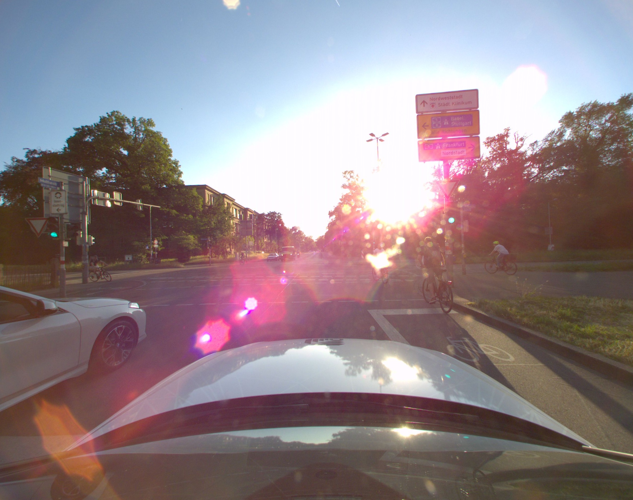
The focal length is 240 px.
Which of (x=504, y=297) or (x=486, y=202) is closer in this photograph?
(x=504, y=297)

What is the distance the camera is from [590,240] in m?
36.7

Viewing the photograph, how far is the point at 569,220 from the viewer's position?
33774mm

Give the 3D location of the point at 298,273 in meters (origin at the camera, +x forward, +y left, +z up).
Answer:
(15.81, 1.52, -1.64)

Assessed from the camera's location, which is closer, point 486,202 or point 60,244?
point 486,202

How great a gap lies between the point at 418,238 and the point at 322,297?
3549cm

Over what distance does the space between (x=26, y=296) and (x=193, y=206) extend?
47780 mm

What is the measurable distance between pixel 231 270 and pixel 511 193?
39.8 m

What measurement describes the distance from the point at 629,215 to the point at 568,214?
9349 mm

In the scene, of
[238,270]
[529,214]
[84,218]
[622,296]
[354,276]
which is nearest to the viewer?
[622,296]

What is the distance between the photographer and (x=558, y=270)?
1194 centimetres

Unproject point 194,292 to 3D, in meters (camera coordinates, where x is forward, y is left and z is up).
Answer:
(9.29, 4.96, -1.70)

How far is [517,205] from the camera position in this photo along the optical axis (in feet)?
113

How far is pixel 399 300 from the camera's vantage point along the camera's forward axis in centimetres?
694

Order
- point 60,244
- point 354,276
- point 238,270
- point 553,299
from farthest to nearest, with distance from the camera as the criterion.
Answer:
point 60,244 → point 238,270 → point 354,276 → point 553,299

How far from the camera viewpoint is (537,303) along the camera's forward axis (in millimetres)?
5295

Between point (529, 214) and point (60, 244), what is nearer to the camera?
point (529, 214)

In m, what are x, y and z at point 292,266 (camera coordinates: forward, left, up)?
(21.84, 2.64, -1.68)

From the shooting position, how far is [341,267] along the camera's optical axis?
20.1m

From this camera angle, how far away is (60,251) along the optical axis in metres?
43.0

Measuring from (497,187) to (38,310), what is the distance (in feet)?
147

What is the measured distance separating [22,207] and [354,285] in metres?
58.4

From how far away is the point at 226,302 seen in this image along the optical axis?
7.34m
